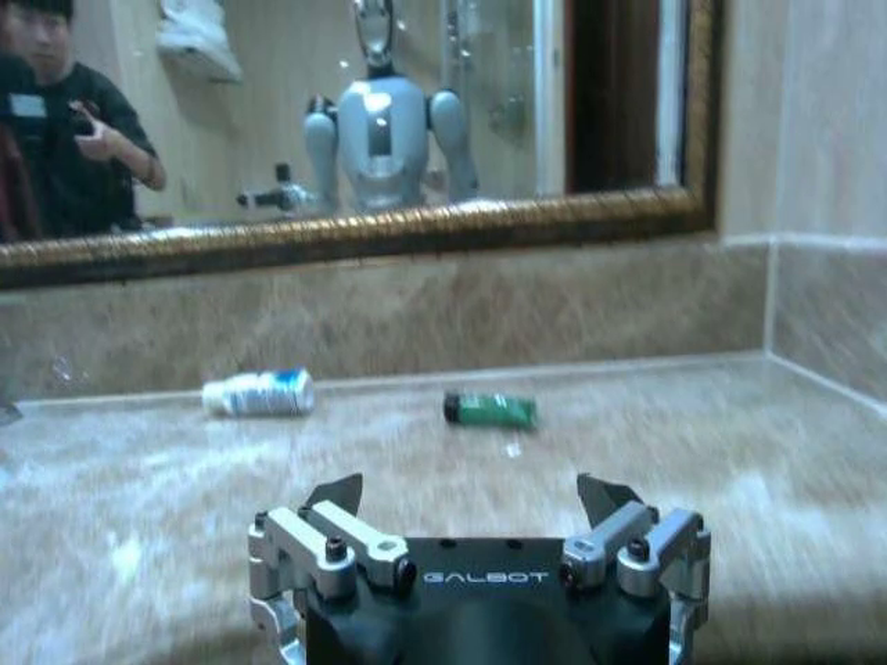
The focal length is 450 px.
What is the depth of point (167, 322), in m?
0.65
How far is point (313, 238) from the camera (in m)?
0.62
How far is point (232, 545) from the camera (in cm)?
33.8
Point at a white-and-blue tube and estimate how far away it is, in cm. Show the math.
Position in the image: (258, 394)
Endpoints: (201, 398), (313, 391)
Apparent size = √((313 - 201)² + (398 - 391)²) = 112 px
Actual size ≈ 14.7 cm
Depth = focal length · actual size / apparent size = 450 · 14.7 / 112 = 59.1 cm
